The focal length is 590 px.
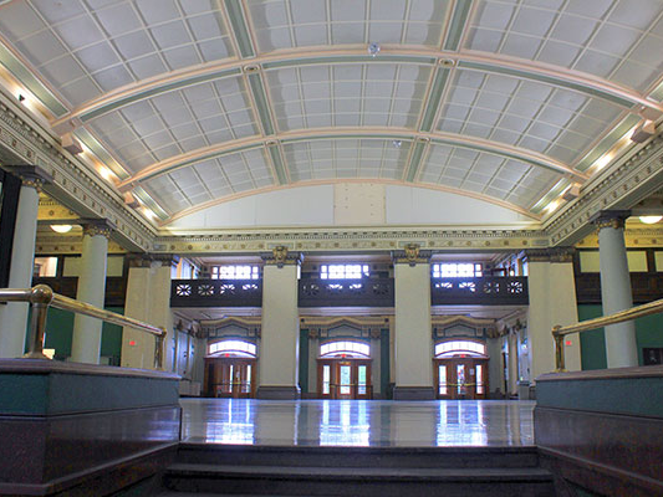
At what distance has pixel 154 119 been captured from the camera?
16468 millimetres

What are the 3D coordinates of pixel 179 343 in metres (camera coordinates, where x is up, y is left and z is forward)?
(-4.06, 6.47, 25.28)

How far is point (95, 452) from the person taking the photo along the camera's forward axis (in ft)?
13.7

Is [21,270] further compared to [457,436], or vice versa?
[21,270]

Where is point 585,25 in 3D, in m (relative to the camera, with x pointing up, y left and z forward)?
(4.68, -5.32, 12.22)

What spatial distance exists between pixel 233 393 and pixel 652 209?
1943 centimetres

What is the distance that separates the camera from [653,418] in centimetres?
370

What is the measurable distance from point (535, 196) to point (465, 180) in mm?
2586

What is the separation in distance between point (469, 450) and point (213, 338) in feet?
80.9

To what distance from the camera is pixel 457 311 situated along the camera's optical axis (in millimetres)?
24364

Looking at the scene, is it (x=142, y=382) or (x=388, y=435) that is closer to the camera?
(x=142, y=382)

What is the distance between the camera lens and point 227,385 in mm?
28130

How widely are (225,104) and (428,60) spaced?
5.77 metres

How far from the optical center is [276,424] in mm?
8224

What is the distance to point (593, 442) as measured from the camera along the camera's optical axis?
446cm

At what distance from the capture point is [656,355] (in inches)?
865

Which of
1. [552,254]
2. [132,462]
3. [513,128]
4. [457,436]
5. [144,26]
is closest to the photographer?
[132,462]

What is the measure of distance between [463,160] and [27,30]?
543 inches

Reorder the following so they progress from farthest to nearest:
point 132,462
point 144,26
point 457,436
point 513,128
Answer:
point 513,128 → point 144,26 → point 457,436 → point 132,462

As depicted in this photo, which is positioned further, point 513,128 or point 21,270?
point 513,128

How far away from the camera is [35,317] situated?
3.78 metres

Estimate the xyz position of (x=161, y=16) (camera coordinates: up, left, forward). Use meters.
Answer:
(4.87, 3.58, 12.46)

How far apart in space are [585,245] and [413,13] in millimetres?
13892
